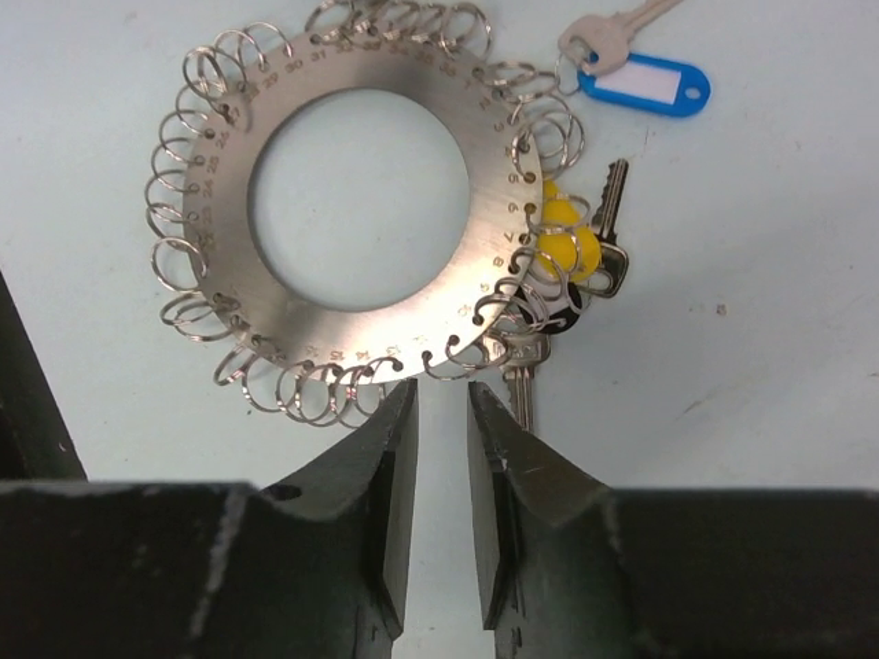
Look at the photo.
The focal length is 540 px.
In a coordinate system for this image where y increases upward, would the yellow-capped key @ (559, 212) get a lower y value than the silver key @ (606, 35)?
yes
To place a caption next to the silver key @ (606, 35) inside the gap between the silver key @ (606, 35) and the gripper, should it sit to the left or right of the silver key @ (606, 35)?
left
